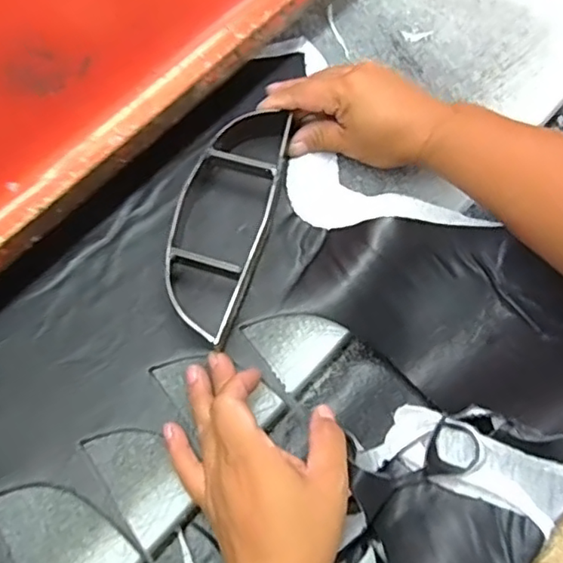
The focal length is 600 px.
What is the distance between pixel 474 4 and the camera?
563mm

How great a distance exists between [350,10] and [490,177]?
0.249 metres

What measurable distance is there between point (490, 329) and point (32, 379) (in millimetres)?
335

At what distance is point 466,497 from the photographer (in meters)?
0.378

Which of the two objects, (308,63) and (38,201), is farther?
(308,63)

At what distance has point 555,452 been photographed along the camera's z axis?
1.201 feet

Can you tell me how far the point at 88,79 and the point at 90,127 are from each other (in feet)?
0.118

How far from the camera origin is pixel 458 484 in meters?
0.380

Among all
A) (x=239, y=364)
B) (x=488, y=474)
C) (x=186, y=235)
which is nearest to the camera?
(x=488, y=474)

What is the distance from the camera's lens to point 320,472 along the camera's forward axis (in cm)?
35.6

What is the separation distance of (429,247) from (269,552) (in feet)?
0.791

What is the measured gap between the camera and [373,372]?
0.457 metres

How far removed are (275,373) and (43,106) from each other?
0.229 metres

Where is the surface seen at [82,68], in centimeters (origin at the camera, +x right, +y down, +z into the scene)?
(-12.4, -13.3, 37.6)

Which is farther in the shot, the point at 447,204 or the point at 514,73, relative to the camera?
the point at 514,73

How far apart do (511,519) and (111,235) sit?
33.8 centimetres

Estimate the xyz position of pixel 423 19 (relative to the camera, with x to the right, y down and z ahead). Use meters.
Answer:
(0.130, -0.239, 0.551)

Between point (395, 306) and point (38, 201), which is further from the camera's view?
point (395, 306)

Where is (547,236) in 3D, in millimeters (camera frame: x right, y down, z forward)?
(169, -29, 384)

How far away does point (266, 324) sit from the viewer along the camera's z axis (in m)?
0.439

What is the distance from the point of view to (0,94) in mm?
340

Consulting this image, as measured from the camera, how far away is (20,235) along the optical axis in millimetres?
397

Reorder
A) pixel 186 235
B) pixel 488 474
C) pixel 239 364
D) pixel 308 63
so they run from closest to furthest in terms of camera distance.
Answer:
pixel 488 474
pixel 239 364
pixel 186 235
pixel 308 63
